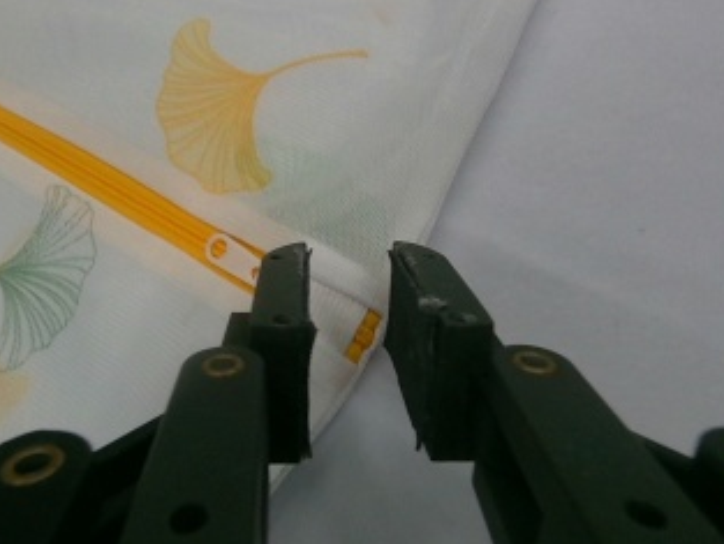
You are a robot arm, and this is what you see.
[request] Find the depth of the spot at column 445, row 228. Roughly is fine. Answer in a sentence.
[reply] In this image, the depth of the spot at column 445, row 228 is roughly 13 centimetres.
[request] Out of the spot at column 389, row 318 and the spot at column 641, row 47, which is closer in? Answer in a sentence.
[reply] Depth-wise, of the spot at column 389, row 318 and the spot at column 641, row 47, the nearer is the spot at column 389, row 318.
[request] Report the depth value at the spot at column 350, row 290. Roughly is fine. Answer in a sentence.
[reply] The estimated depth of the spot at column 350, row 290 from the camera is 12 centimetres.
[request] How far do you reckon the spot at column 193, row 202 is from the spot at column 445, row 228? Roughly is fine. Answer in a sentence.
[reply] The estimated distance from the spot at column 445, row 228 to the spot at column 193, row 202 is 7 centimetres.
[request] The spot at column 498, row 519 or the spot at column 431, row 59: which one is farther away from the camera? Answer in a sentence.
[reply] Given the spot at column 498, row 519 and the spot at column 431, row 59, the farther one from the lens is the spot at column 431, row 59.
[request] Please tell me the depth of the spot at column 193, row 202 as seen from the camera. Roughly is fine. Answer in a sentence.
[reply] Along the camera's viewing axis, the spot at column 193, row 202 is 14 centimetres out.
